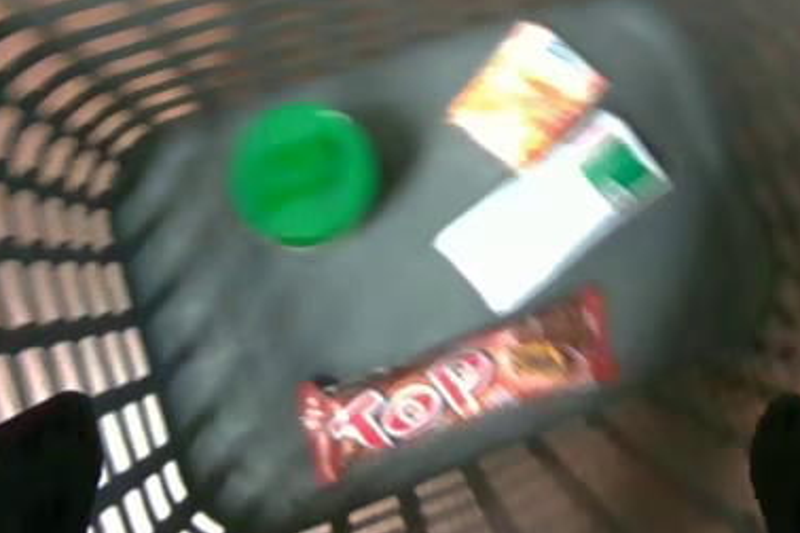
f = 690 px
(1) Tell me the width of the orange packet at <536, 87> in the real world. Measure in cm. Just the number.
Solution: 6.0
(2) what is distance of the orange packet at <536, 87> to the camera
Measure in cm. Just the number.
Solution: 38.9
